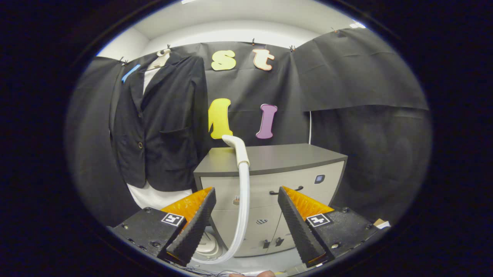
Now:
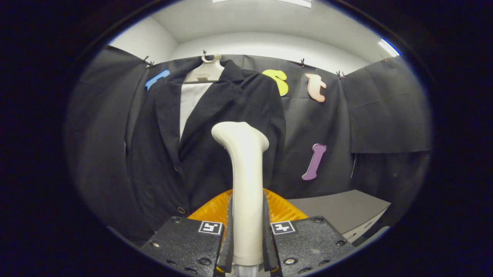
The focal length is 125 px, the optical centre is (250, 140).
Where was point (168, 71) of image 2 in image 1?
[139, 65]
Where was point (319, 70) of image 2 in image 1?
[269, 46]
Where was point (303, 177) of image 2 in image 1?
[257, 135]
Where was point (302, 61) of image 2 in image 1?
[252, 41]
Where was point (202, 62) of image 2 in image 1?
[157, 56]
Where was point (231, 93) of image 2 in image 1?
[168, 71]
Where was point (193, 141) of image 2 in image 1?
[149, 100]
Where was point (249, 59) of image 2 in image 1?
[204, 46]
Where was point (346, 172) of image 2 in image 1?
[303, 132]
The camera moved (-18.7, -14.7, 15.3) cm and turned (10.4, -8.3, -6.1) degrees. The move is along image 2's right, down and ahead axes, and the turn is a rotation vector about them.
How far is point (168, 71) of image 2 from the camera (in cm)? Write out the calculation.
Match in image 1: (139, 65)
Lens distortion: too large to triangulate
Depth ≈ 67.2 cm
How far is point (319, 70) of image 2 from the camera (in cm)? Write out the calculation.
Match in image 1: (269, 46)
Lens distortion: too large to triangulate
Depth ≈ 77.0 cm
